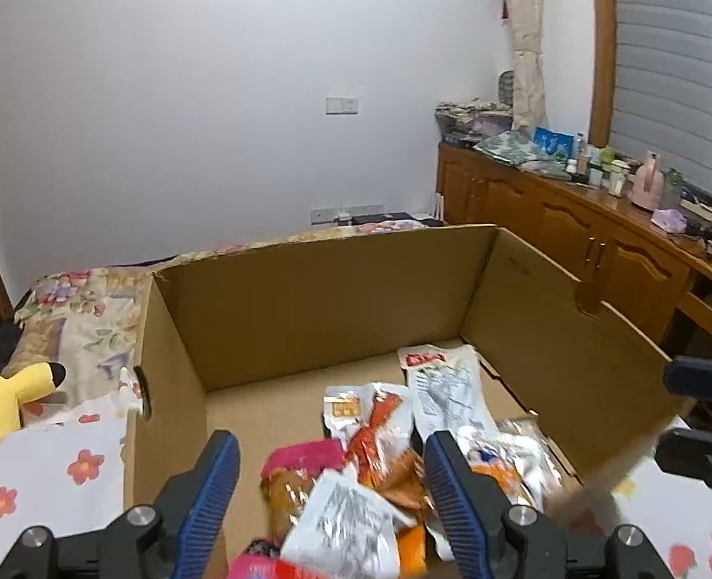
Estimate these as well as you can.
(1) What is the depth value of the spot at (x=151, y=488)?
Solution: About 13.1 centimeters.
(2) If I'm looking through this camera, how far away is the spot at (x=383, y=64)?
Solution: I'd estimate 181.0 centimeters.
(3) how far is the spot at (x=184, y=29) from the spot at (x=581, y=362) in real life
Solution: Estimated: 193.9 centimeters.
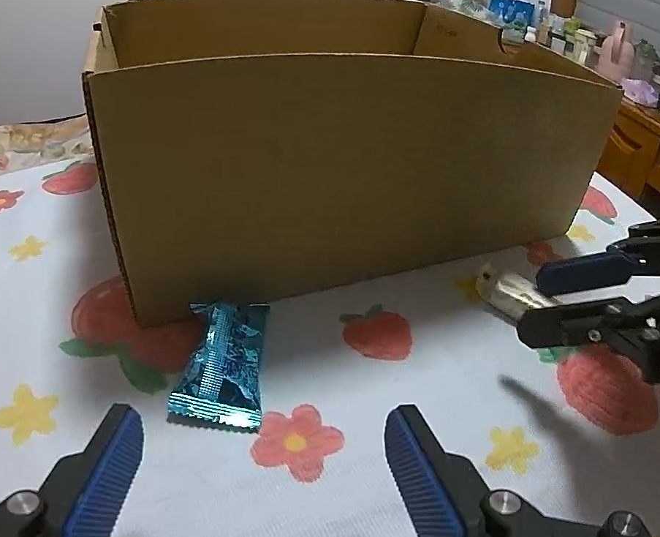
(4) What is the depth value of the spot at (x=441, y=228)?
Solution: About 23.9 centimeters.
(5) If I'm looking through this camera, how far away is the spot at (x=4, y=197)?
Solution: I'd estimate 27.5 centimeters.
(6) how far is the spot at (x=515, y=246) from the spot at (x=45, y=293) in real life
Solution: Estimated: 29.2 centimeters.
